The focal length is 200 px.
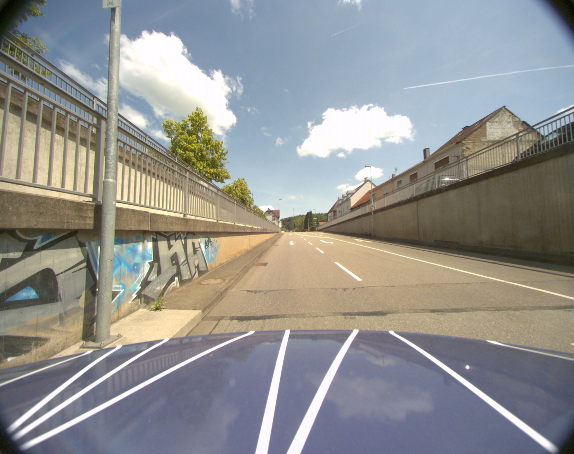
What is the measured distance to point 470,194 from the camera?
11033 millimetres

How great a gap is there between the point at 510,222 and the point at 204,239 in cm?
1292

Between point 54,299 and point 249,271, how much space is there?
18.7 feet

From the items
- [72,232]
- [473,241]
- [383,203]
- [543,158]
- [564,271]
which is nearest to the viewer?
[72,232]

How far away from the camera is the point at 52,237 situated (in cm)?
217

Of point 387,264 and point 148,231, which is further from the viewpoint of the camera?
point 387,264

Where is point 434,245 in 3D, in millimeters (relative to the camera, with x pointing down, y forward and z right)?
(1016, 13049, 9462)

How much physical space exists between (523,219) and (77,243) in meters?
14.0

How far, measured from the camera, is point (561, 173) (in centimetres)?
734

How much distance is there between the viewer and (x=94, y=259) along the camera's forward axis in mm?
2736

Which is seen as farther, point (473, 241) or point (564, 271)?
point (473, 241)

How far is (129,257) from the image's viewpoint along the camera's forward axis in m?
3.34

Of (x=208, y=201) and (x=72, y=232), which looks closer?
(x=72, y=232)

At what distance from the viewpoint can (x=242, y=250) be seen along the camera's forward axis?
11216 mm

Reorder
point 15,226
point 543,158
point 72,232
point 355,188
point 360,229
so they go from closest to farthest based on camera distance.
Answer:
point 15,226
point 72,232
point 543,158
point 360,229
point 355,188

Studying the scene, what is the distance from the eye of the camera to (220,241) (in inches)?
302

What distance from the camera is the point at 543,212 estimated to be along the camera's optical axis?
7.90 meters

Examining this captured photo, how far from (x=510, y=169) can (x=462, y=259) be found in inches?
183

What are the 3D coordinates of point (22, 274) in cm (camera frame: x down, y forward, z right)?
(45, 202, -266)

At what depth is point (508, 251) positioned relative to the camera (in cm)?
894

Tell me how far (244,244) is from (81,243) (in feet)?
30.8

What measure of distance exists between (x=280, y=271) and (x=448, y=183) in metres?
12.4

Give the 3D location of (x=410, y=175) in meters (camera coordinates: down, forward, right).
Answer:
(-7.71, 28.96, 17.49)
